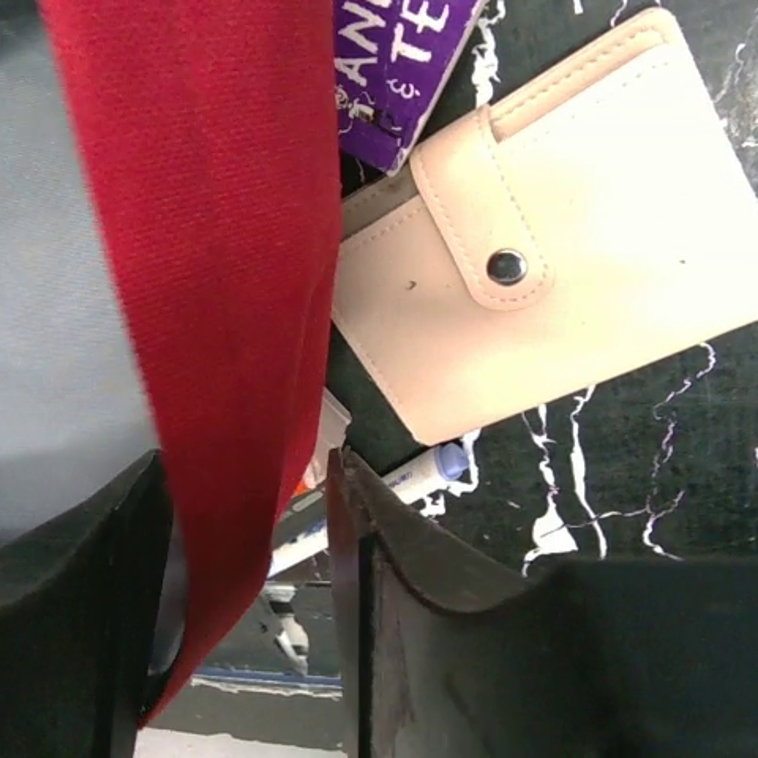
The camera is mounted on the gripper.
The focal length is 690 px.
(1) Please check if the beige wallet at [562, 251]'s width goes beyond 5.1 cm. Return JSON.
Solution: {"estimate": true}
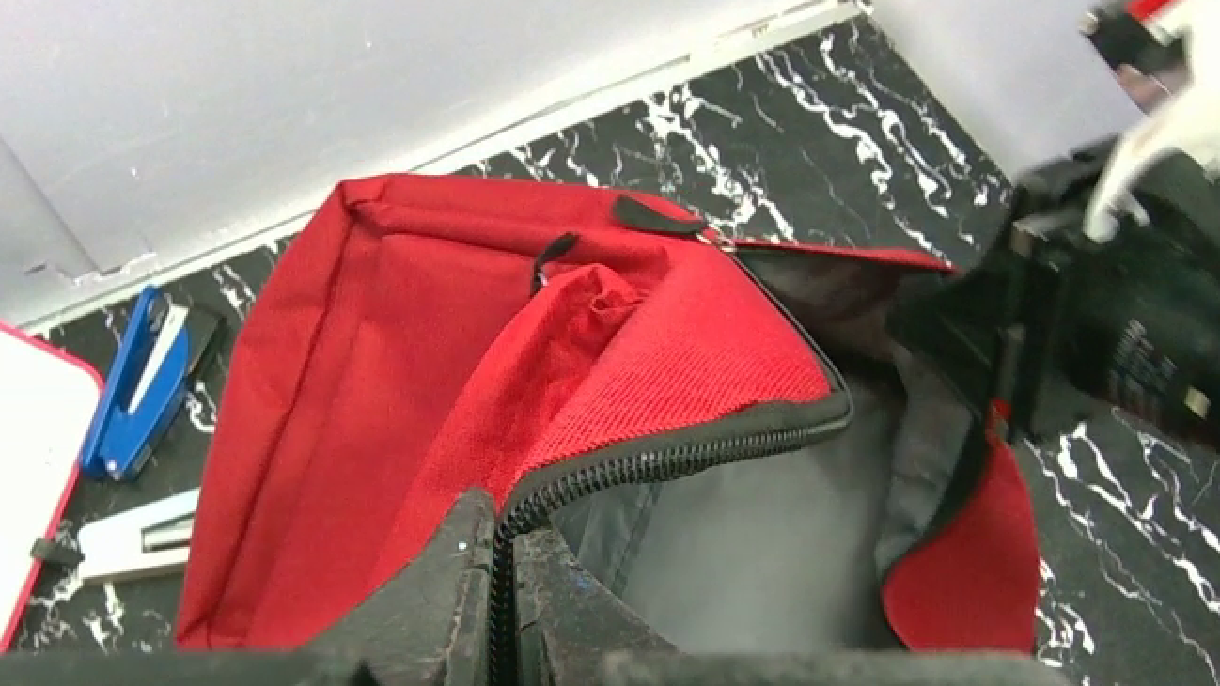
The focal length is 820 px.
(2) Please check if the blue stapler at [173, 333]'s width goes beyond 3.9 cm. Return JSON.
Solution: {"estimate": true}
